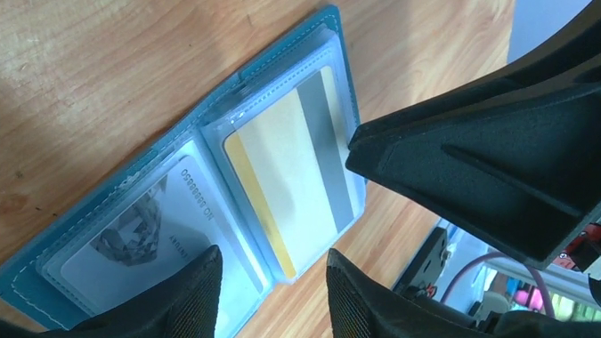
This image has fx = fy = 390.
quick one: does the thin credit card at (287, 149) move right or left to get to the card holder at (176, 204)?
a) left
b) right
a) left
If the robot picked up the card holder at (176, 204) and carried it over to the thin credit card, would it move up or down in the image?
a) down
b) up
b) up
